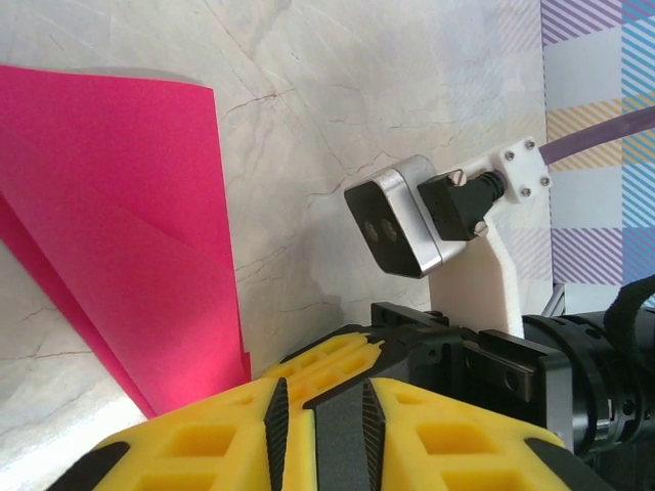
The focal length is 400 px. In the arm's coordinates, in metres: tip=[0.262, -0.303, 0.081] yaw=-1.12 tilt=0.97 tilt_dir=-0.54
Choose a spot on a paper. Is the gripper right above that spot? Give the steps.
Paper: at (115, 209)
Where the gripper would land: (177, 356)
Gap right in the image ≈ -0.020 m
Gap up in the image ≈ 0.048 m
Image right, in the arm's axes = (cos(yaw), sin(yaw)) = (cos(-1.12), sin(-1.12)) = (0.436, -0.900)
Image up, in the arm's axes = (-sin(yaw), cos(yaw)) = (0.900, 0.436)
Move = gap right × image right + gap up × image up = -0.020 × (0.436, -0.900) + 0.048 × (0.900, 0.436) = (0.034, 0.039) m
Target = tip + move = (0.262, -0.303) + (0.034, 0.039) = (0.296, -0.264) m
Length of the move = √(0.034² + 0.039²) = 0.052 m
Lined up (within 0.02 m)? 0.052 ≥ 0.02, so no
